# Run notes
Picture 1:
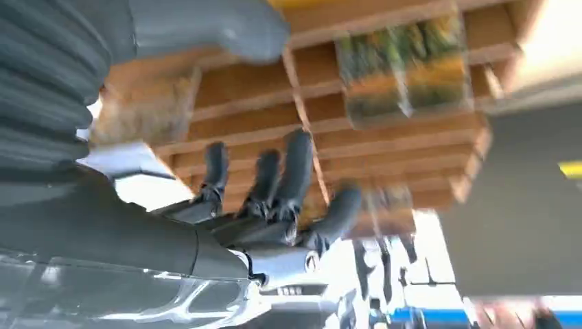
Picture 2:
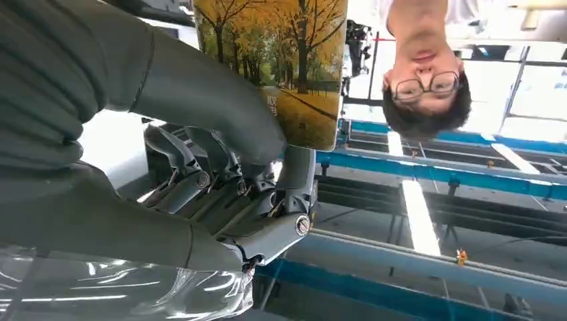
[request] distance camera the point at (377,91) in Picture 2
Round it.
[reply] About 769 centimeters
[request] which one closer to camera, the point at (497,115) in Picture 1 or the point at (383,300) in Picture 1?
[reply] The point at (497,115) in Picture 1
